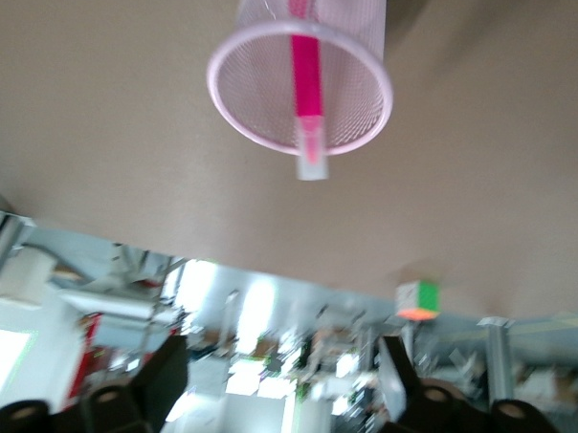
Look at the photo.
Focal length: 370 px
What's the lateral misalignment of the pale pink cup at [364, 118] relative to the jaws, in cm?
right: 3.7 cm
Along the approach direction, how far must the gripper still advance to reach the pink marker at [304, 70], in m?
0.009 m
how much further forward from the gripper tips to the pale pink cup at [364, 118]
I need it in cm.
2.6 cm
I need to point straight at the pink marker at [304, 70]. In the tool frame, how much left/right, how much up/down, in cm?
right: 0.8 cm, then up: 12.2 cm
